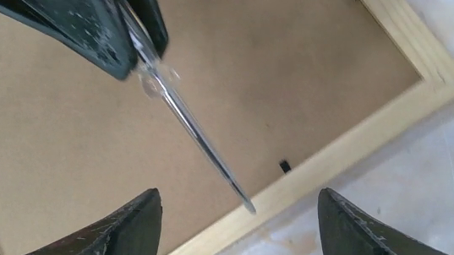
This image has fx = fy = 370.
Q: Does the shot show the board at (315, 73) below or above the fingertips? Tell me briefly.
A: In the shot, the board at (315, 73) is above the fingertips.
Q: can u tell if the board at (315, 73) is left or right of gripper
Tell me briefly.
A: The answer is right.
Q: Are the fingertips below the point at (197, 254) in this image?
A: No.
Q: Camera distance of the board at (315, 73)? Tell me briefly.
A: 20.0 cm, roughly.
